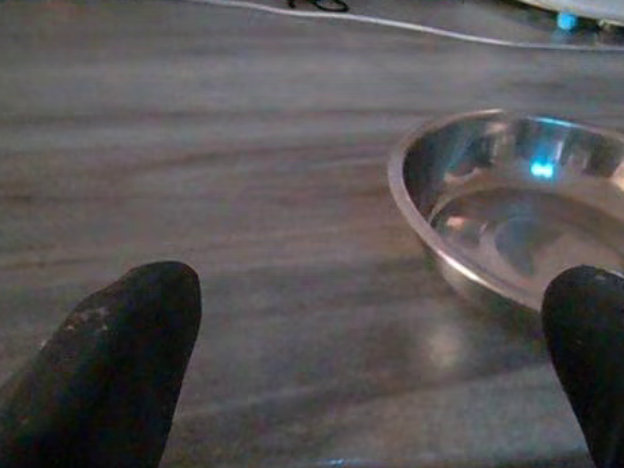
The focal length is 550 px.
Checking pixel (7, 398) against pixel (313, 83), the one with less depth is pixel (7, 398).
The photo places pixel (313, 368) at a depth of 0.16 meters.
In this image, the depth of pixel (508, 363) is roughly 0.16 meters.
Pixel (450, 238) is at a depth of 0.21 meters.
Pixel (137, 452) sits 0.07 meters from the camera.
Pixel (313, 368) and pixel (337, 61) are 0.26 meters apart.
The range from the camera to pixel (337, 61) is 0.36 meters.
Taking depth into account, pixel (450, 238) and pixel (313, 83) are 0.16 meters apart.
